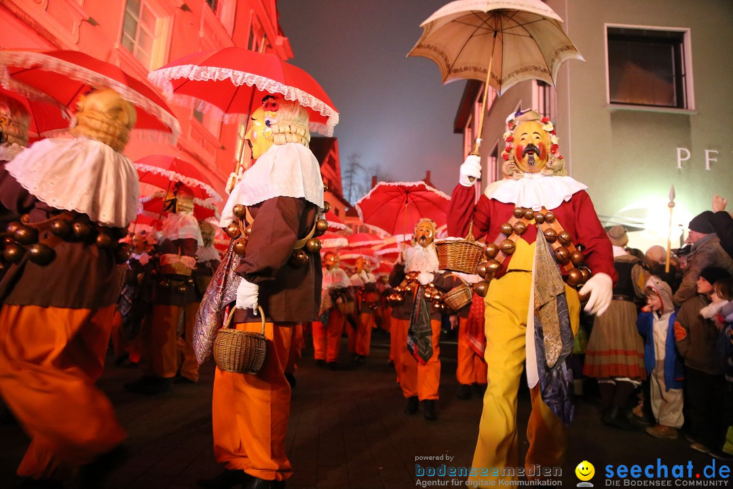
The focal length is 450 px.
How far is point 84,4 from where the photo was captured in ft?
25.6

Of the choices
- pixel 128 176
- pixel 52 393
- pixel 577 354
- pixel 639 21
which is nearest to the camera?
pixel 52 393

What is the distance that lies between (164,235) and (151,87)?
2.51 metres

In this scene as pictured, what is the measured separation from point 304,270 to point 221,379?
0.81 m

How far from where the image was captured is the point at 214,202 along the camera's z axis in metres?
7.08

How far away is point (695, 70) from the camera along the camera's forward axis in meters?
9.51

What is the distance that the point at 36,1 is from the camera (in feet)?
21.6

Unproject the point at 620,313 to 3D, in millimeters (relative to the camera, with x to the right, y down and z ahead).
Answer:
(2989, 810, 5328)

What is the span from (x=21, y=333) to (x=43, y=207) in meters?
0.69

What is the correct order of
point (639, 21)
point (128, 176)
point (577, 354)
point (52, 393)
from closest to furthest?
1. point (52, 393)
2. point (128, 176)
3. point (577, 354)
4. point (639, 21)

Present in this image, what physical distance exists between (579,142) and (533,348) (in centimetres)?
810

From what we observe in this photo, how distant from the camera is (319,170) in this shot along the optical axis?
2.72m

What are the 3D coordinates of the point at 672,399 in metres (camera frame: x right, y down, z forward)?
(3.21, 1.63, 4.76)

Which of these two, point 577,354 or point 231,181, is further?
point 577,354

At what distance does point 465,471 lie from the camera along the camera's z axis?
10.3 feet

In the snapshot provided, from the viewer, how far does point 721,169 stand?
30.3ft

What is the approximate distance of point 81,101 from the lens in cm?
276

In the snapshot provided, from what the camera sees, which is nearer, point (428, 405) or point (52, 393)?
point (52, 393)

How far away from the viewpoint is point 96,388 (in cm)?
238

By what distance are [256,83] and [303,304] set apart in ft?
4.50

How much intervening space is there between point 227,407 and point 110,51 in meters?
8.53

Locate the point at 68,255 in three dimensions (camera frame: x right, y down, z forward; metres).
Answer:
(-1.59, 0.06, 2.43)

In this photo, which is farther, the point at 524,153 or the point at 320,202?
the point at 524,153
